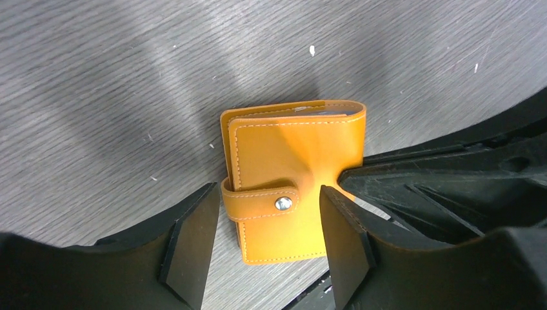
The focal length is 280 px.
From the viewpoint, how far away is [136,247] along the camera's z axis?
0.065 m

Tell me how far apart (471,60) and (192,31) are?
0.244m

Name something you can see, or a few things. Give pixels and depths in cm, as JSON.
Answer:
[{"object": "snapped-shut card holder", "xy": [293, 155], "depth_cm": 14.6}]

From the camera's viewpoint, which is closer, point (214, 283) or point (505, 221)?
point (505, 221)

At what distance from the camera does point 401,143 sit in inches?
9.44

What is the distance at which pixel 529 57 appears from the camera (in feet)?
0.960

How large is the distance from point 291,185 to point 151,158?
75 millimetres

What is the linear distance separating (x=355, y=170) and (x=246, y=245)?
80 mm

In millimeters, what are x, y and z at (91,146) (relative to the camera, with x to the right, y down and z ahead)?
(-83, -4, 126)

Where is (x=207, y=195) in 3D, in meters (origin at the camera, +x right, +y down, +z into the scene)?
(-0.029, 0.017, 0.123)

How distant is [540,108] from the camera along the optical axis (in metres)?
0.125

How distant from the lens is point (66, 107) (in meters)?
0.116

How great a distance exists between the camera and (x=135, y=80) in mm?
125

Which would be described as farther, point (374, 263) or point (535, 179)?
point (535, 179)

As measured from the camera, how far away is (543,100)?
0.417 feet

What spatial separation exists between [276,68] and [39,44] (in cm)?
10.5

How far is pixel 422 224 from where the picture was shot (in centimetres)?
15.8

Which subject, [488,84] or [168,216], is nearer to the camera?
[168,216]
